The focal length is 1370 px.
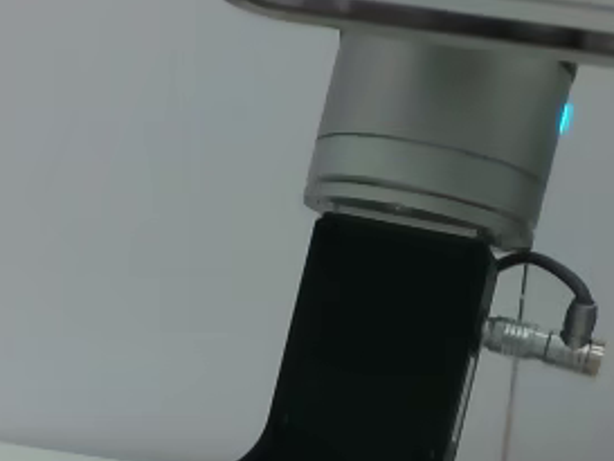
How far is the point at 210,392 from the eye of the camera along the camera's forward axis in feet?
2.764

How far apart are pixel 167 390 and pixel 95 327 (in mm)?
60

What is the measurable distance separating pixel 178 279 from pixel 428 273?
528mm

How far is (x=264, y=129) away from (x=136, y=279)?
12.2 centimetres

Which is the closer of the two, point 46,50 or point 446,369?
point 446,369

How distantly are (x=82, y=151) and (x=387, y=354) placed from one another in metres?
0.540

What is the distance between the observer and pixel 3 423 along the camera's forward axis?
33.83 inches

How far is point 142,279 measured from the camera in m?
0.839

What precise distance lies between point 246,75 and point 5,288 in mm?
202

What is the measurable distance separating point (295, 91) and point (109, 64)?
0.114 m

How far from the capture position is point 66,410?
0.854 meters

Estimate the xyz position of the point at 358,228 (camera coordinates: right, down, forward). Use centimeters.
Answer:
(1.2, 0.0, 32.3)

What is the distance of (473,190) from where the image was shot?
1.037ft

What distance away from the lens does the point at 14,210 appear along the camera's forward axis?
84.2 cm

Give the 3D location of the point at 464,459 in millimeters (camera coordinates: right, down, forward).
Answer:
(94, 138, 832)

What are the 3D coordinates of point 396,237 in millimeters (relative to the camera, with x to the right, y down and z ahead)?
(21, 2, 321)

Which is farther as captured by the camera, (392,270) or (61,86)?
(61,86)

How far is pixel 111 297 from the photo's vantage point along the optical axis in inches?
33.17

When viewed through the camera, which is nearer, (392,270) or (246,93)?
(392,270)

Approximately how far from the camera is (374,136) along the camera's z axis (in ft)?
1.048

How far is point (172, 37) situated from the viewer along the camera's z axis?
81.9cm
